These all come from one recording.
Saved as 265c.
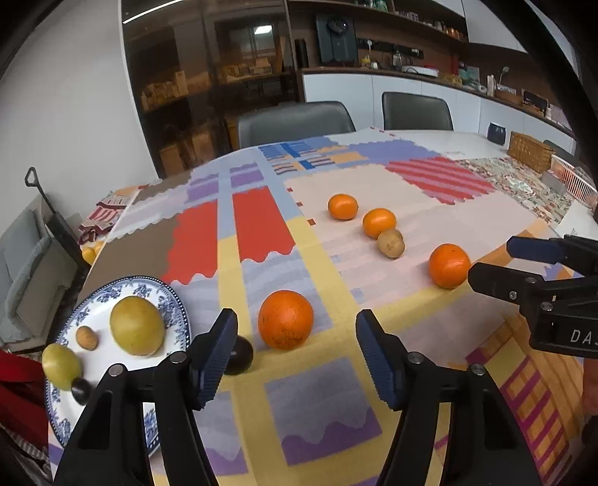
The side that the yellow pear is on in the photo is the left.
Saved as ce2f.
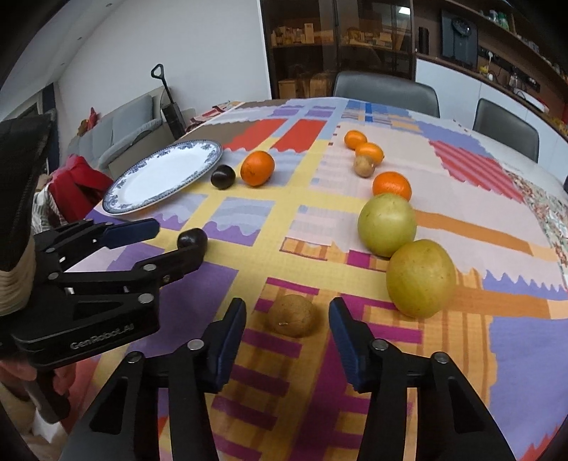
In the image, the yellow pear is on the right.
